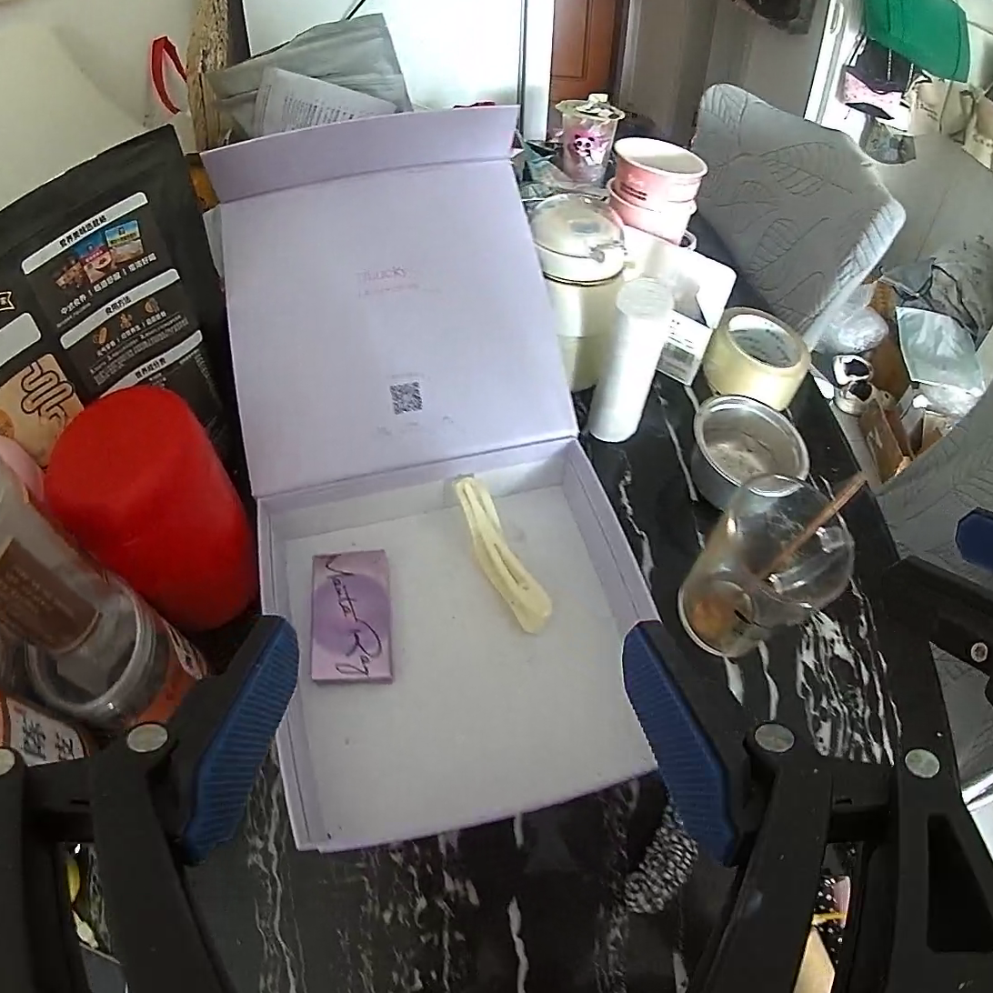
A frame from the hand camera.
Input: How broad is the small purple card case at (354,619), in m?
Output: 0.053 m
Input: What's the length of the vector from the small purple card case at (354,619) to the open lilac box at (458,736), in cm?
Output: 9.9 cm
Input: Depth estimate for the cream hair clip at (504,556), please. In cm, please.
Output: 36.6 cm
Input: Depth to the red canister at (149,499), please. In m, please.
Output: 0.253 m
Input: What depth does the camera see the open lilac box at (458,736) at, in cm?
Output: 31.7 cm
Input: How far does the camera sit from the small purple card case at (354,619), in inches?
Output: 13.6 in
